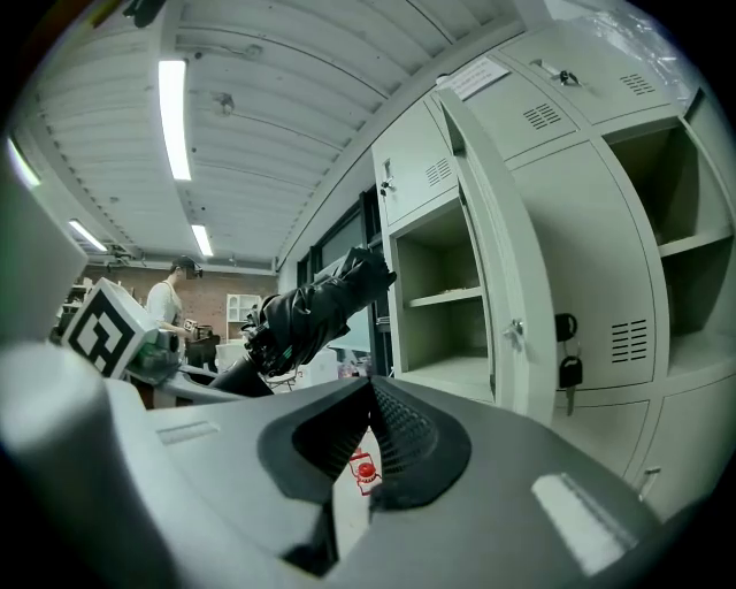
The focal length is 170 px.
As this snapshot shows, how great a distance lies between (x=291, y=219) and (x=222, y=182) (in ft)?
3.93

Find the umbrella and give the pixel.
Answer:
[317, 311]

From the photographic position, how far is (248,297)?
11.851 ft

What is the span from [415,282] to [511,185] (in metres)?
0.48

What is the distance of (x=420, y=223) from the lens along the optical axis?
445mm

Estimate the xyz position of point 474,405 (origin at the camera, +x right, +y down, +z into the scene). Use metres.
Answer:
(0.049, 0.053, 0.066)

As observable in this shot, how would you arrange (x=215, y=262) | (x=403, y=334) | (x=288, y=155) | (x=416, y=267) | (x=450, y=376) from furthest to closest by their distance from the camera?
1. (x=215, y=262)
2. (x=288, y=155)
3. (x=416, y=267)
4. (x=403, y=334)
5. (x=450, y=376)

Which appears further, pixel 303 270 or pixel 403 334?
pixel 303 270

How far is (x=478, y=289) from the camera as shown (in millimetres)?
351

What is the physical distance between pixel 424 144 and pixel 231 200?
8.585 ft

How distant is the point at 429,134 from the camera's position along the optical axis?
0.38m

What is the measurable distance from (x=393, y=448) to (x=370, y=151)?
72.66 inches

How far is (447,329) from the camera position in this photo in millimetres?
681

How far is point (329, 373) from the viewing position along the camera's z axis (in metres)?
1.44

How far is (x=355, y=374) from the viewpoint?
153.6 centimetres

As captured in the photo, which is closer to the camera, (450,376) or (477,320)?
(450,376)

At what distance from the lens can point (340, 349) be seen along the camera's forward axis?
2.25 metres

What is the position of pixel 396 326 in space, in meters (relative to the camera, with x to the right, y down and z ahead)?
(0.074, 0.095, 0.480)
